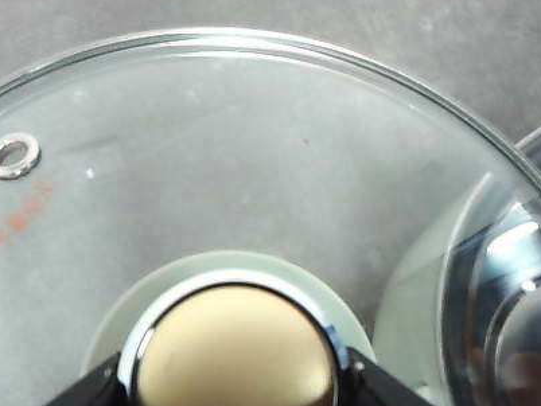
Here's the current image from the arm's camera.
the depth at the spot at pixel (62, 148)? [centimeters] 39.9
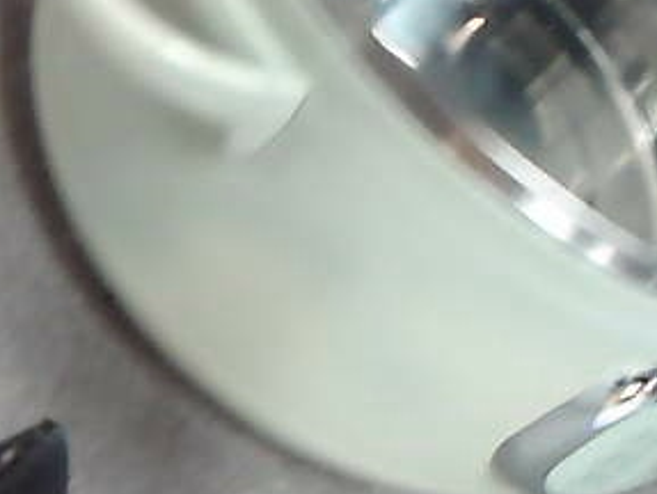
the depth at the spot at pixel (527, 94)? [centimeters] 39.4
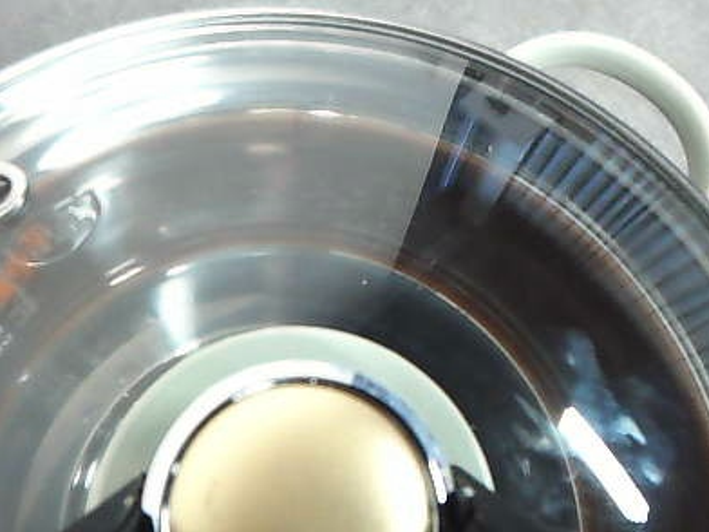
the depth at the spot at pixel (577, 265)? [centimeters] 20.4
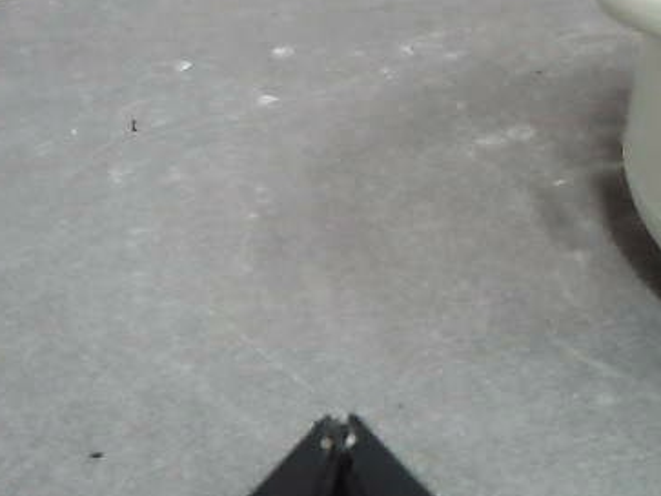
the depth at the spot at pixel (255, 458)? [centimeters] 26.2
